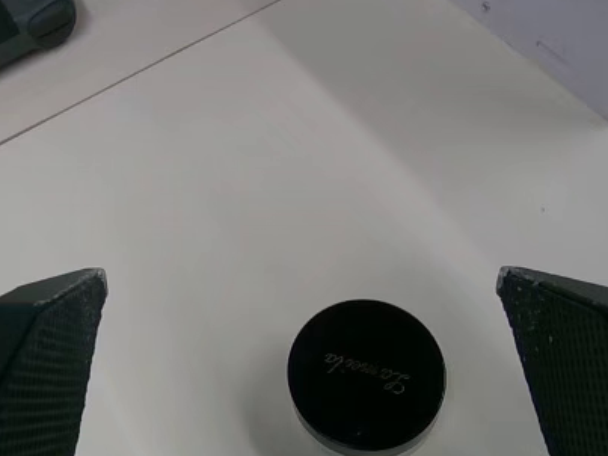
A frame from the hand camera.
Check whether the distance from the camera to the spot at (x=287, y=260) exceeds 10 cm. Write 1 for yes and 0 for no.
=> 1
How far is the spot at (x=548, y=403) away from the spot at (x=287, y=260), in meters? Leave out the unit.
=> 0.153
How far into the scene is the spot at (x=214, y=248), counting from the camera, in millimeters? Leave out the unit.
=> 244
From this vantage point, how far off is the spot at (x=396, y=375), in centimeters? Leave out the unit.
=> 18.2
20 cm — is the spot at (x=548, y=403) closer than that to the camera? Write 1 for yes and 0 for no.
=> 1
